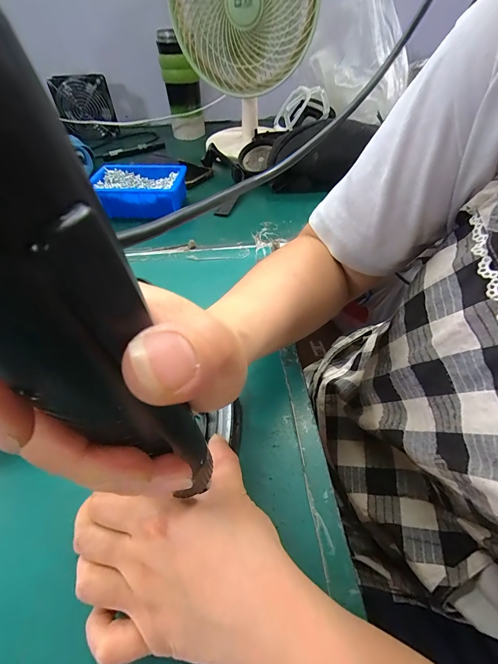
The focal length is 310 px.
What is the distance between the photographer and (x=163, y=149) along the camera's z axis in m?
0.724

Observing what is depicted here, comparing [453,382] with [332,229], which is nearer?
[453,382]

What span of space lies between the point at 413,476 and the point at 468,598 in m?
0.095

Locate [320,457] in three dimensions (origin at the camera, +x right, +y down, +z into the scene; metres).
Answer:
(0.056, 0.099, 0.243)

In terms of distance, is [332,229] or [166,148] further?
[166,148]

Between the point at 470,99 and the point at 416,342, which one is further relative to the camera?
the point at 416,342

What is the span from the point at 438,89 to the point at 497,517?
0.281m

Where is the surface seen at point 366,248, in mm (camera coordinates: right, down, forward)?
(100, -71, 259)

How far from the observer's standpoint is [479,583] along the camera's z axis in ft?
0.836

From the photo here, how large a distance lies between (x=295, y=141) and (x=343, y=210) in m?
0.361

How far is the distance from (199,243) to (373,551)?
1.477 ft

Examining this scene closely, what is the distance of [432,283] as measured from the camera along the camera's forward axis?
0.789ft

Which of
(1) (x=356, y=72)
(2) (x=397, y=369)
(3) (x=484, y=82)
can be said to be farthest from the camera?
(1) (x=356, y=72)

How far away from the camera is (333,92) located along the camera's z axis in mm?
653

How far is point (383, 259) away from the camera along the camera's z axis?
0.266 meters

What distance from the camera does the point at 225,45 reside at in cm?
51.7

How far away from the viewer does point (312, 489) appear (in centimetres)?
22.9

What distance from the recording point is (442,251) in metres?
0.240

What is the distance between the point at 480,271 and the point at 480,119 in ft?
0.291

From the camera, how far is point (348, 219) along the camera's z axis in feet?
0.845

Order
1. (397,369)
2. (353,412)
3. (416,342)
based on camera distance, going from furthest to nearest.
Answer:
(353,412) → (397,369) → (416,342)

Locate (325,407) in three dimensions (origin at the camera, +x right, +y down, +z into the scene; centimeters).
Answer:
(9.9, 9.8, 39.7)

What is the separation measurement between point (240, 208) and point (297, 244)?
0.273 meters
